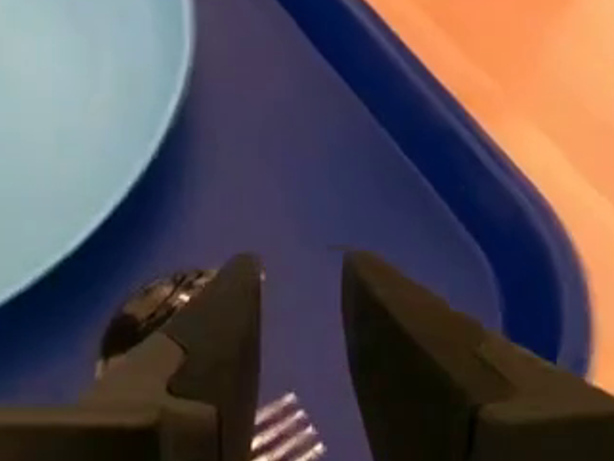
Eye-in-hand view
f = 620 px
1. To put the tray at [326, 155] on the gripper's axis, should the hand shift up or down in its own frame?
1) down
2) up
1
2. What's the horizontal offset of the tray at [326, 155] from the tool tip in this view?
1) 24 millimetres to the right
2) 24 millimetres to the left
1
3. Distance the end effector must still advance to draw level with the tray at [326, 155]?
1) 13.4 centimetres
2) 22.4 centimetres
1
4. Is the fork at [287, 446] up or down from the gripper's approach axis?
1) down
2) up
1
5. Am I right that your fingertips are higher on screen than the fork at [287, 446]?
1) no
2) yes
2
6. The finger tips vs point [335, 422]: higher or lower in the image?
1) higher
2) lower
1
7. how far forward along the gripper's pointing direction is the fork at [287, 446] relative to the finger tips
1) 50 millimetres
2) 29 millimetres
1
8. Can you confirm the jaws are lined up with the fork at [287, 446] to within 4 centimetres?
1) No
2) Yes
1
